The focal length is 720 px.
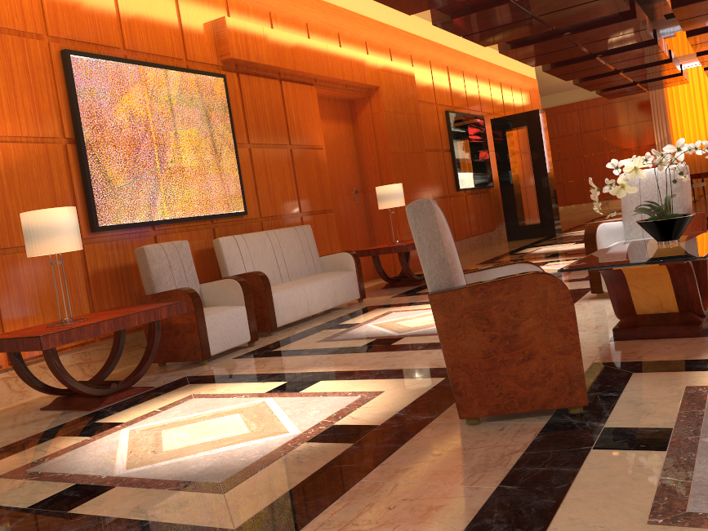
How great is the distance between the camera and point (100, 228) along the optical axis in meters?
5.76

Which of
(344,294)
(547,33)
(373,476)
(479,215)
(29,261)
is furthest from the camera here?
(479,215)

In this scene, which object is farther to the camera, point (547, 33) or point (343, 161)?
point (547, 33)

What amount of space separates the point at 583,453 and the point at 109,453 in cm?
216

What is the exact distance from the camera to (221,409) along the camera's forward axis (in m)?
3.96

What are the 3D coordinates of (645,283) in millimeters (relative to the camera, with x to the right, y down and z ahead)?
(1641, 101, 4084)

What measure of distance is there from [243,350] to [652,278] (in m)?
3.22

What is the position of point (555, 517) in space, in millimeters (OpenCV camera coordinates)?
(572, 715, 2066)

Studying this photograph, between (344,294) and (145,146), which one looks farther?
(344,294)

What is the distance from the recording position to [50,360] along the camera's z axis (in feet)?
14.1

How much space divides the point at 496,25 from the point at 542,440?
8.41 m

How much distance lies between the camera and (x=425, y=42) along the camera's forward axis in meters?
12.5

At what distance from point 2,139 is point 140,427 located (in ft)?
8.61

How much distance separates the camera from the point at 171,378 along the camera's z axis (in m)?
5.11

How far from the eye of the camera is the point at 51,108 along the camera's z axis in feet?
18.2

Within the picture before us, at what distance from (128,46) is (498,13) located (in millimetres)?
5097

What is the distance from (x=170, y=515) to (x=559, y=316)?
1.64m

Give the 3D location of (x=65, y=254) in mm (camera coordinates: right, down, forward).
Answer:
(-2207, -88, 5528)

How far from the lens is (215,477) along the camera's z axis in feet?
9.36

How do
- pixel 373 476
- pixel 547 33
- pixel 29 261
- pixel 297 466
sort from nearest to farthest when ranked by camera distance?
pixel 373 476, pixel 297 466, pixel 29 261, pixel 547 33

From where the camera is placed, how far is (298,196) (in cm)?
846

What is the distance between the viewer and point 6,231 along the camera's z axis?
5114mm

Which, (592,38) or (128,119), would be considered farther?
(592,38)
